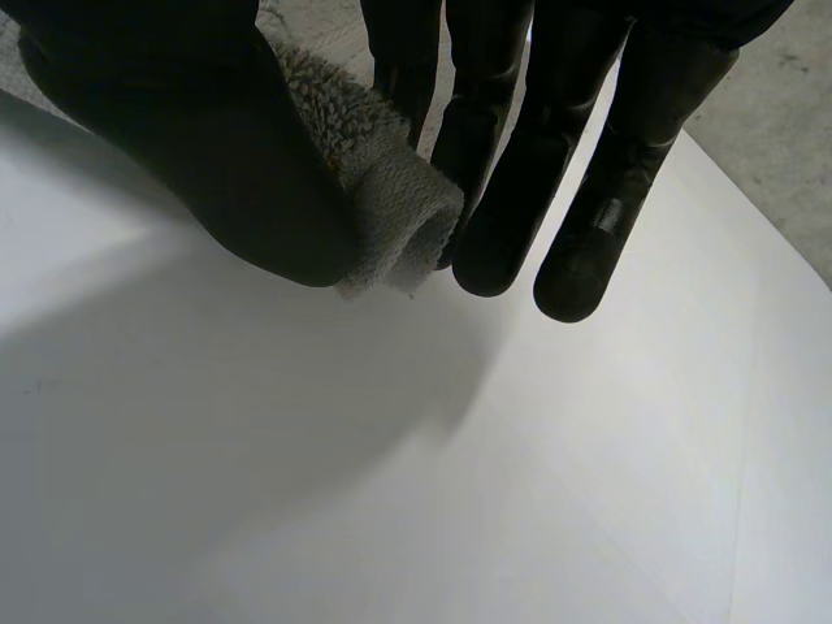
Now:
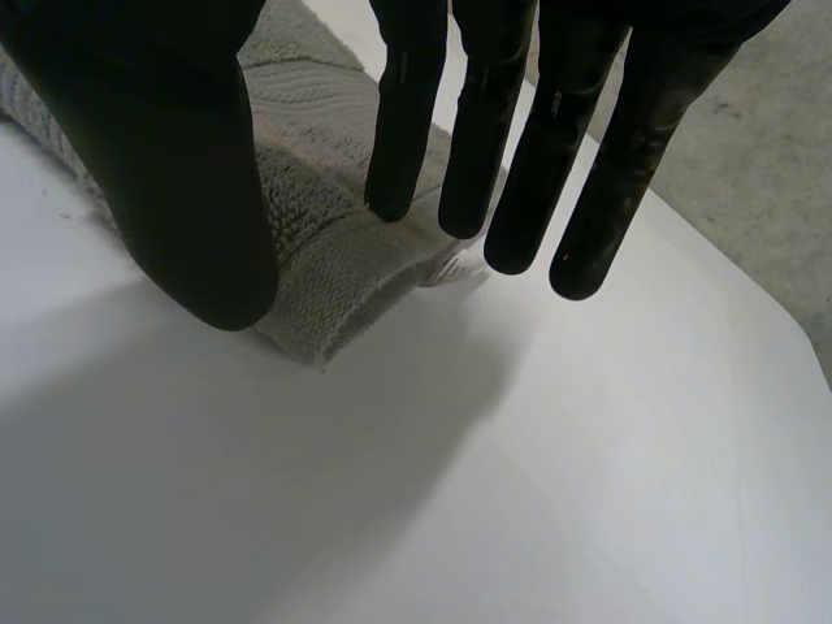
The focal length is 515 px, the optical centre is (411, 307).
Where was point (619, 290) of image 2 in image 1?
[651, 266]
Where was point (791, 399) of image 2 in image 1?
[810, 378]
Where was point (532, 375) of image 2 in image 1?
[558, 358]
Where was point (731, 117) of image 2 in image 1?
[797, 71]
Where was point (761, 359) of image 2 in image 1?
[786, 335]
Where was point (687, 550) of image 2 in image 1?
[684, 526]
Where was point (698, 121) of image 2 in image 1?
[760, 74]
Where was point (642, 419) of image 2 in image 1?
[659, 401]
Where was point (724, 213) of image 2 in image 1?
[773, 175]
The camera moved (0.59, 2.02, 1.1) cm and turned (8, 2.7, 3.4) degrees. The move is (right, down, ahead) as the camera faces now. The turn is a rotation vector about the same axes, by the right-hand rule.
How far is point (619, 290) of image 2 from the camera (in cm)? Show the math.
Match in image 1: (651, 266)
Lens distortion: small
With the camera's turn undone = (651, 266) rotated by (-8, -2.7, -3.4) degrees = (621, 325)
Disparity in y = 325 - 290 = 35 px
Pixels from centre = 325 - 307 = 18 px
Depth = (focal length × move down - pixels from centre × move ahead) / disparity = (515 × 2.02 - 18 × 1.1) / 35 = (1040.3 - 19.8) / 35 = 1020.5 / 35 = 29.2 cm
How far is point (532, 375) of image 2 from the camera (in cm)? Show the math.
Match in image 1: (558, 358)
Lens distortion: small
With the camera's turn undone = (558, 358) rotated by (-8, -2.7, -3.4) degrees = (540, 423)
Disparity in y = 423 - 375 = 48 px
Pixels from centre = 423 - 307 = 116 px
Depth = (focal length × move down - pixels from centre × move ahead) / disparity = (515 × 2.02 - 116 × 1.1) / 48 = (1040.3 - 127.6) / 48 = 912.7 / 48 = 19.0 cm
